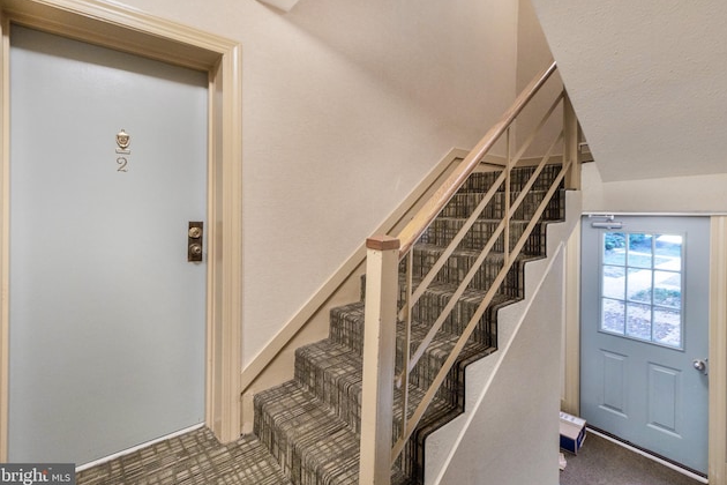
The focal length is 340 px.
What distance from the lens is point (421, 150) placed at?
7.63 feet

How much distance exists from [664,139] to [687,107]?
224 mm

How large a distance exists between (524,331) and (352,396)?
817 mm

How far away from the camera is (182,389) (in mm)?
1597

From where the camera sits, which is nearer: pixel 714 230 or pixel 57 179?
pixel 57 179

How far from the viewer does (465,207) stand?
2201 mm

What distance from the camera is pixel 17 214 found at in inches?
49.8

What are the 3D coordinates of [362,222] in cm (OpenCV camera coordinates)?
(0, -12, 201)

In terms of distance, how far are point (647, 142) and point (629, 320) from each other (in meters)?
1.91

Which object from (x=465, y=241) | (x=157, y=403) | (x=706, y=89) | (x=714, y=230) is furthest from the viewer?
(x=714, y=230)

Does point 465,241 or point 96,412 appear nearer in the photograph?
point 96,412

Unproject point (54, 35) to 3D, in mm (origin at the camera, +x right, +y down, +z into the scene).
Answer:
(-1174, -787, 1308)

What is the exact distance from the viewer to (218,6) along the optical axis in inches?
58.2

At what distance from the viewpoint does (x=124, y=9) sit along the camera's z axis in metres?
1.27

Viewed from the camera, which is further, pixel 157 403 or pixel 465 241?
pixel 465 241

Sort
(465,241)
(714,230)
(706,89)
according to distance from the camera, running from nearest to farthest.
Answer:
(706,89) < (465,241) < (714,230)

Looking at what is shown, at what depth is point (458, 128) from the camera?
2571mm

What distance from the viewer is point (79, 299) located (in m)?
1.37

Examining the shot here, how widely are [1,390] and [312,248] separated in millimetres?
1272

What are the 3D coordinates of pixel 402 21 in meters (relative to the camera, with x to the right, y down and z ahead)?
(0.25, -1.41, 2.19)

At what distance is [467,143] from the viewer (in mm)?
2647

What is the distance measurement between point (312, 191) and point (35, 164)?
1082 mm

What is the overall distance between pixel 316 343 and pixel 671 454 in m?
2.99
